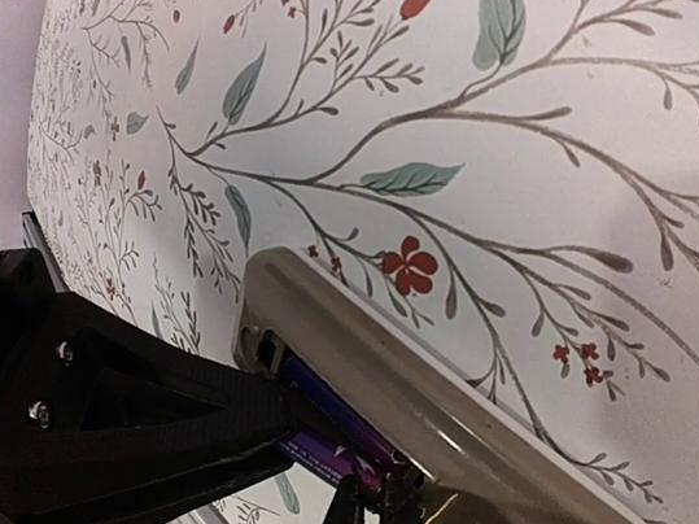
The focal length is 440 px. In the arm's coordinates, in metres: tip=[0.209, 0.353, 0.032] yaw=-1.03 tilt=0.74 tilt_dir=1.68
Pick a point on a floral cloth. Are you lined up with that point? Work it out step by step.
Floral cloth: pixel (520, 145)
Spot straight below the gripper: (431, 443)
Offset right in the image ≈ 0.022 m
Offset up in the image ≈ 0.077 m
Image right, in the arm's axes = (cos(yaw), sin(yaw)) = (cos(-1.03), sin(-1.03)) = (0.515, -0.857)
Image up, in the arm's axes = (-sin(yaw), cos(yaw)) = (0.857, 0.515)
Move = offset right × image right + offset up × image up = 0.022 × (0.515, -0.857) + 0.077 × (0.857, 0.515) = (0.077, 0.021) m
New position = tip + move = (0.209, 0.353) + (0.077, 0.021) = (0.286, 0.374) m
Length of the move = √(0.077² + 0.021²) = 0.080 m
Lined up (within 0.02 m)? 0.080 ≥ 0.02, so no
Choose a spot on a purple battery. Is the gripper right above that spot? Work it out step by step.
Purple battery: pixel (327, 459)
Spot straight below the gripper: (431, 443)
Offset right in the image ≈ -0.015 m
Offset up in the image ≈ 0.003 m
Image right, in the arm's axes = (cos(yaw), sin(yaw)) = (cos(-1.03), sin(-1.03)) = (0.515, -0.857)
Image up, in the arm's axes = (-sin(yaw), cos(yaw)) = (0.857, 0.515)
Move = offset right × image right + offset up × image up = -0.015 × (0.515, -0.857) + 0.003 × (0.857, 0.515) = (-0.005, 0.014) m
New position = tip + move = (0.209, 0.353) + (-0.005, 0.014) = (0.204, 0.367) m
Length of the move = √((-0.005)² + 0.014²) = 0.015 m
Lined up (within 0.02 m)? 0.015 < 0.02, so yes
